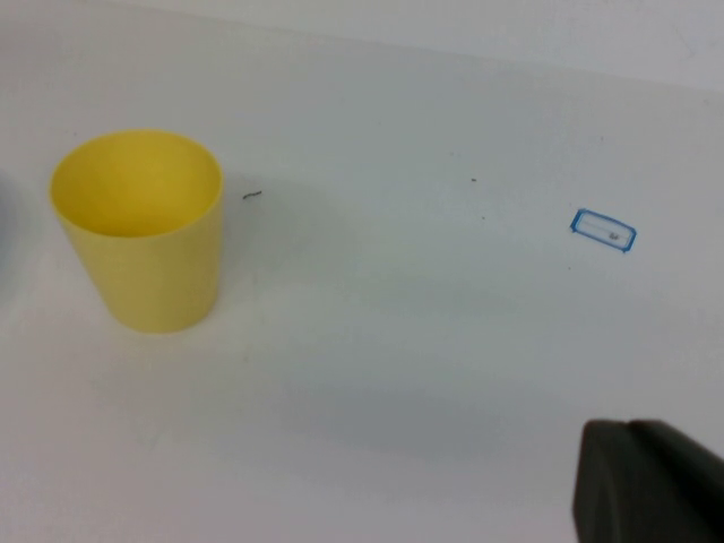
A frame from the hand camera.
1. What depth does the camera see point (442, 428) at? I need it in millimeters. A rough figure will do.
Roughly 346 mm.
2. How far does point (46, 355) lie from the point of view of this shot? I need it in millimeters. A rough figure will do.
Somewhere near 354 mm.
3. Depth estimate for point (236, 523), please. I need it in millimeters. A rough figure will do.
Somewhere near 305 mm.
